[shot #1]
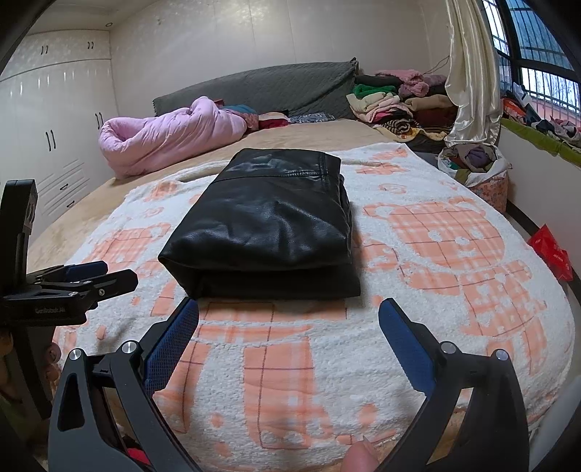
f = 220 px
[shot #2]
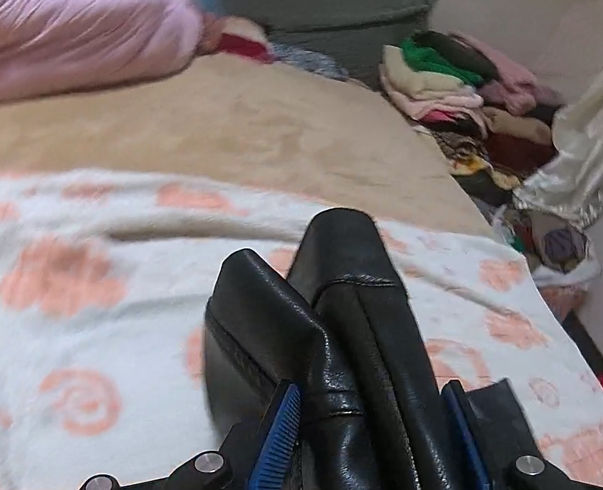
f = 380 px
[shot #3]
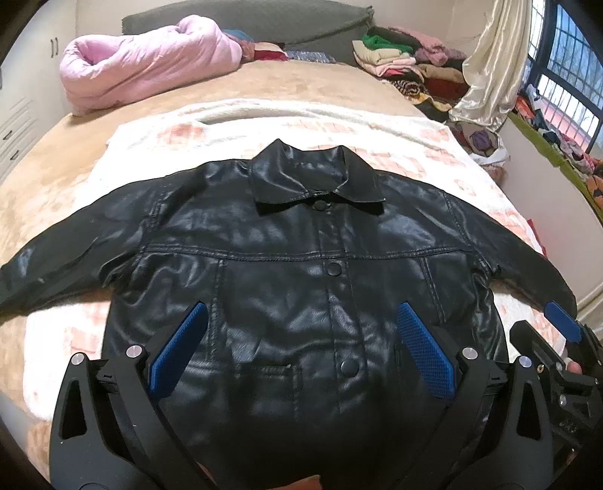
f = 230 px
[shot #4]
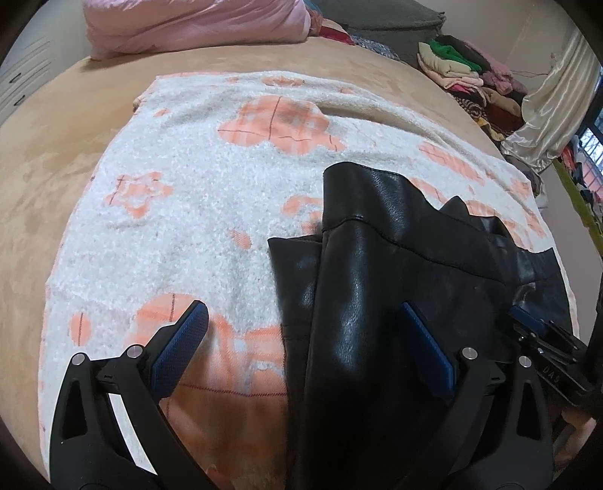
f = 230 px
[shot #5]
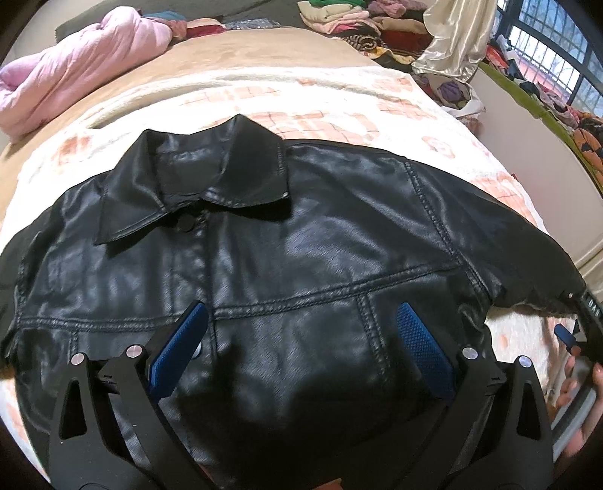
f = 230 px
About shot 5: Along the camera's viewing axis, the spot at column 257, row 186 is 0.178 m out.
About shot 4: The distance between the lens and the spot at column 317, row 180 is 0.214 m.
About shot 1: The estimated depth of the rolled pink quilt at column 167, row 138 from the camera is 0.959 m.
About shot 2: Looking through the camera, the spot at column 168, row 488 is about 0.063 m away.
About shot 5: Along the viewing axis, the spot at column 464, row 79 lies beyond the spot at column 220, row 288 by 0.873 m.
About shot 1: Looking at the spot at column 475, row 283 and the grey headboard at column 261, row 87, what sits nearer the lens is the spot at column 475, row 283.
